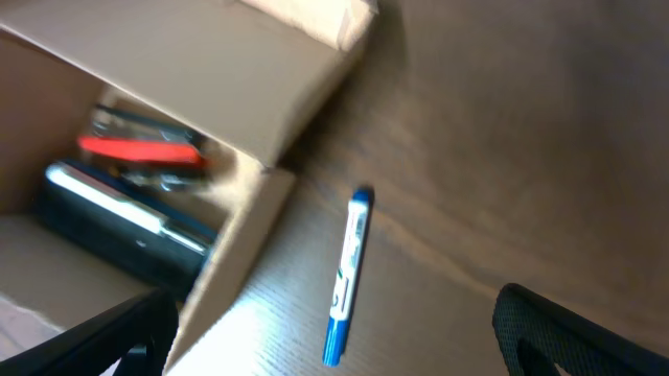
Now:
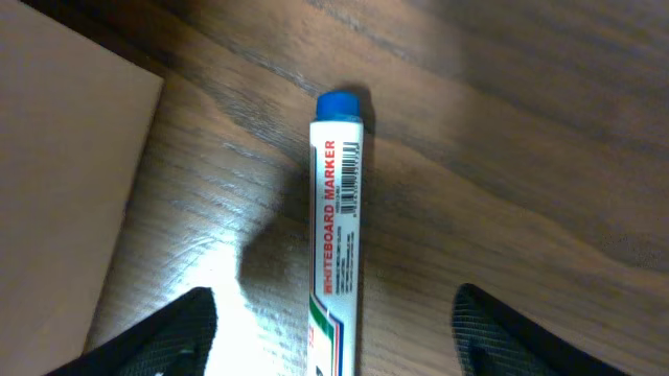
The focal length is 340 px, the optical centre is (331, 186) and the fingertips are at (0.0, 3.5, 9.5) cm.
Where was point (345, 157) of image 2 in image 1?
[359, 217]
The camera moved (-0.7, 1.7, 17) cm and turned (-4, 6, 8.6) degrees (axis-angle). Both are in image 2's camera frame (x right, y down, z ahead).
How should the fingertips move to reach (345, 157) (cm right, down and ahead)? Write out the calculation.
In image 1: (359, 217)
Lens distortion: small, but the parallax is too slight for a reliable depth
Estimated depth ~ 9.7 cm
Right of the camera = (x - centre x) * depth / focal length = (345 - 331) * 9.7 / 340 = 0.4 cm
Down from the camera = (y - centre y) * depth / focal length = (157 - 186) * 9.7 / 340 = -0.8 cm
From the fingertips = (right, down, depth) - fingertips = (0.4, -0.8, 9.7) - (0.0, 3.5, 9.5) = (0.4, -4.3, 0.2) cm
Would the fingertips close on that exact spot? no
